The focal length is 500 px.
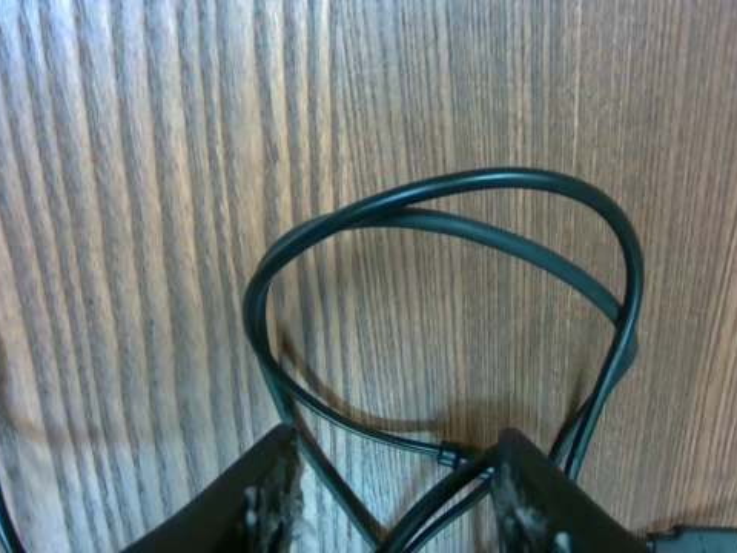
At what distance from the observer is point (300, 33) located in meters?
0.120

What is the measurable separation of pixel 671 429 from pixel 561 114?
0.122 metres

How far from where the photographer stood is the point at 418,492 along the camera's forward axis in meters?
0.169

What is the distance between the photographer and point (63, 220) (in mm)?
130

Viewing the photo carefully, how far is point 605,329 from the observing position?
0.510ft

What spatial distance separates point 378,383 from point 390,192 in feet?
0.199

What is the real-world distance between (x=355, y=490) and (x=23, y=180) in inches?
5.11

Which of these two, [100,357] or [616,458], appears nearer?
[100,357]

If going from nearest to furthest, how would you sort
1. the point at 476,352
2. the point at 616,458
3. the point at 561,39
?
the point at 561,39, the point at 476,352, the point at 616,458

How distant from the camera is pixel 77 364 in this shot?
0.468 ft

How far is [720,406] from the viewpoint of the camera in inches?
6.75

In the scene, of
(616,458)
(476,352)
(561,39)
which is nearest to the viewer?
(561,39)

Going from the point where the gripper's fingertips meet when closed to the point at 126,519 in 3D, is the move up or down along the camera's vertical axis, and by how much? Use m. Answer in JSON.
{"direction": "down", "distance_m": 0.043}

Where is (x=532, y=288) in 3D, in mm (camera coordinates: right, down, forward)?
(50, 4, 148)

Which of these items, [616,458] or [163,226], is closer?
[163,226]

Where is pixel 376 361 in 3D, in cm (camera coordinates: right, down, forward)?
(0.3, 2.6, 15.1)

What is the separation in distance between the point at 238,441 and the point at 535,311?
10.0 cm

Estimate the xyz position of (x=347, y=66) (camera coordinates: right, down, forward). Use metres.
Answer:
(-0.005, -0.052, 0.124)

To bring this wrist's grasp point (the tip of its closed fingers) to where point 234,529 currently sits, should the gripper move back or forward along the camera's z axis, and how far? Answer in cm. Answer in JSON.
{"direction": "back", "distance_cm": 3.2}

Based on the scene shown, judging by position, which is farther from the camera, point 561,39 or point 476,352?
point 476,352

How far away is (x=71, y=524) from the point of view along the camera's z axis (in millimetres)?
159

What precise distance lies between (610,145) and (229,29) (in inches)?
4.12

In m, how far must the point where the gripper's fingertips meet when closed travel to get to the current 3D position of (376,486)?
0.080

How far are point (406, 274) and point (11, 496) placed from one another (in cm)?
13.5

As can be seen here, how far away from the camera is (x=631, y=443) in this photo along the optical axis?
17.2cm

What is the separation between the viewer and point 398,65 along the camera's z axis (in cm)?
12.5

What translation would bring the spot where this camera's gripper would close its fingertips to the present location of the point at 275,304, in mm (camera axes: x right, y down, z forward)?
(-31, -26, 47)
